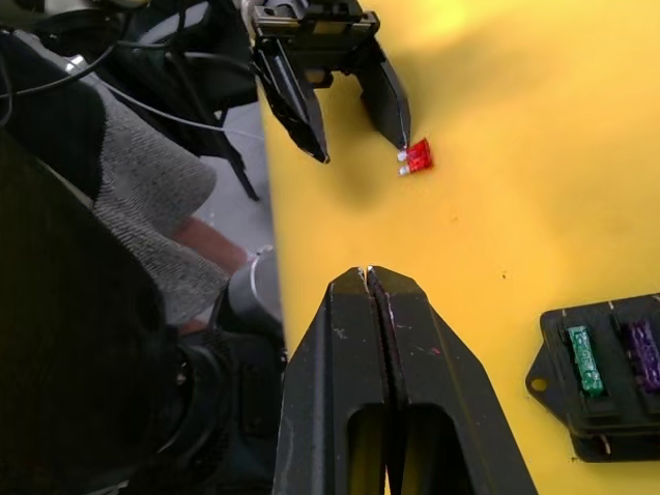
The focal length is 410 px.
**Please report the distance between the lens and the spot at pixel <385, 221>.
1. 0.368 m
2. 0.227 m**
2.

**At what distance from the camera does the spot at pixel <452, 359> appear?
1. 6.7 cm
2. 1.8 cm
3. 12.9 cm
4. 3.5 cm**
1.

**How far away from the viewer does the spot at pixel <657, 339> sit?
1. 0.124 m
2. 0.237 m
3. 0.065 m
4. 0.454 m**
1.

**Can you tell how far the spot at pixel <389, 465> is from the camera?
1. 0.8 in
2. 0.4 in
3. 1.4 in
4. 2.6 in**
4.

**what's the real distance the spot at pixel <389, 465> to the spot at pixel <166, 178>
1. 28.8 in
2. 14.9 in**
1.

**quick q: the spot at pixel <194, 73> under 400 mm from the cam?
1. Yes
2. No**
2.

